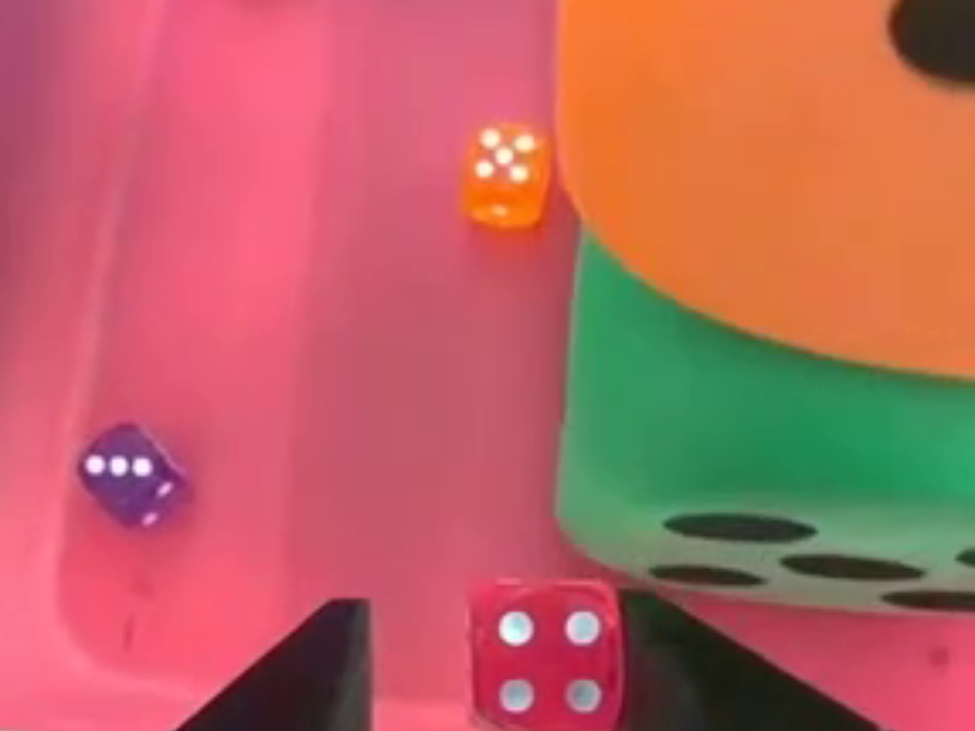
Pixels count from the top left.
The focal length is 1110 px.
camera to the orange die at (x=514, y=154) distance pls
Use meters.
0.195 m
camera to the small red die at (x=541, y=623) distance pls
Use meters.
0.104 m
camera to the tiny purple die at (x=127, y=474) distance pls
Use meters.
0.187 m
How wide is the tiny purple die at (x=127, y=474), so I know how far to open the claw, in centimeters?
1.7 cm
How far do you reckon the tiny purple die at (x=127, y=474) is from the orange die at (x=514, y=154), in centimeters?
8.7 cm
